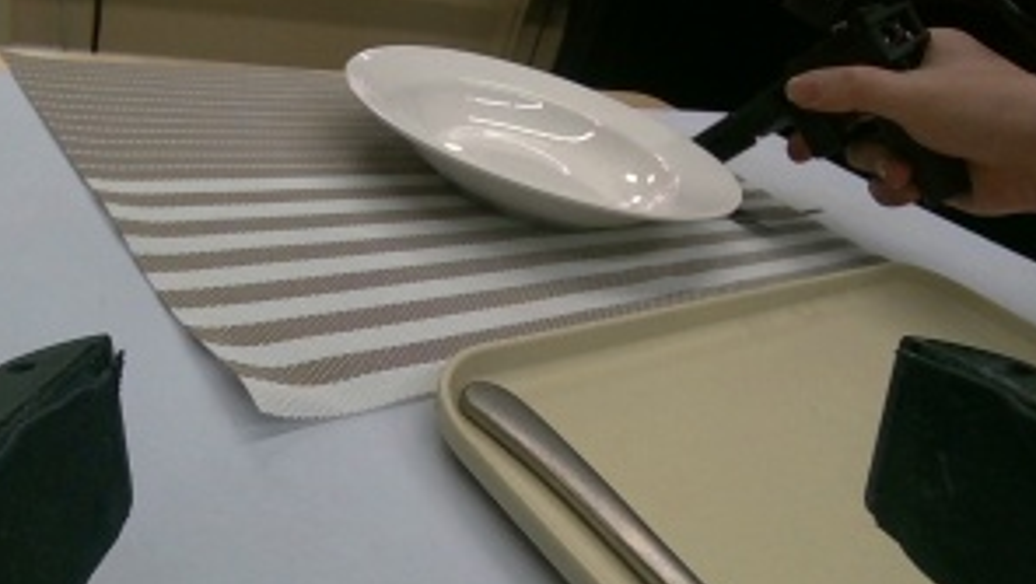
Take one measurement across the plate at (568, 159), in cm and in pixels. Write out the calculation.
Physical size ≈ 19.3 cm
Opposite edges: (349, 83), (731, 210)
Size in pixels = √((731 - 349)² + (210 - 83)²) = 403 px
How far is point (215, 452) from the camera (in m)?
0.195
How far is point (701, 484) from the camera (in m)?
0.235
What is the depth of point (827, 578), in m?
0.214
